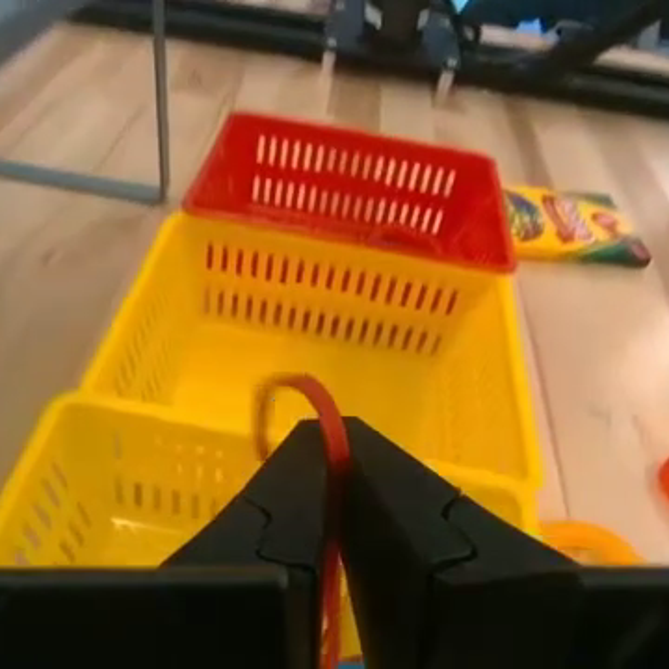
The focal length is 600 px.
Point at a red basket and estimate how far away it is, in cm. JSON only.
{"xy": [400, 196], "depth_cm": 36.0}
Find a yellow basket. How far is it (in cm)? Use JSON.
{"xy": [257, 303], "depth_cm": 29.0}
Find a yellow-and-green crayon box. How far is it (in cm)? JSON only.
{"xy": [569, 225], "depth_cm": 38.5}
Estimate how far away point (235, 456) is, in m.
0.194
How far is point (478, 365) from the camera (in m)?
0.254
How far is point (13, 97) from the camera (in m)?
0.453
